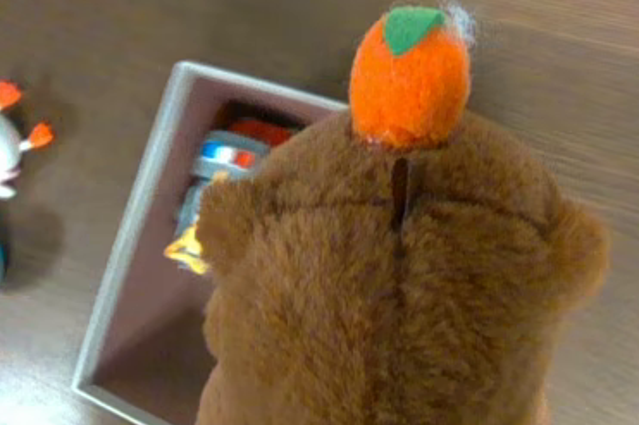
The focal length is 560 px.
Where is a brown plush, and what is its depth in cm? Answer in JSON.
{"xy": [390, 303], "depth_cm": 7.7}
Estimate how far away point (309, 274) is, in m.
0.080
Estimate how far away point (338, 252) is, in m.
0.080
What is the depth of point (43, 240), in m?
0.431
